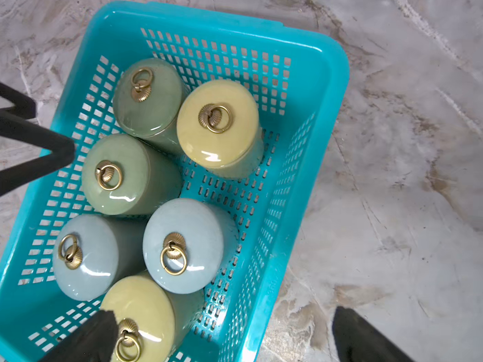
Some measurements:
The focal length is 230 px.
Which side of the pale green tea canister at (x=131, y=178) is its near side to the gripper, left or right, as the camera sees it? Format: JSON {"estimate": "right"}
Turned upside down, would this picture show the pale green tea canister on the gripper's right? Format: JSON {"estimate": "yes"}
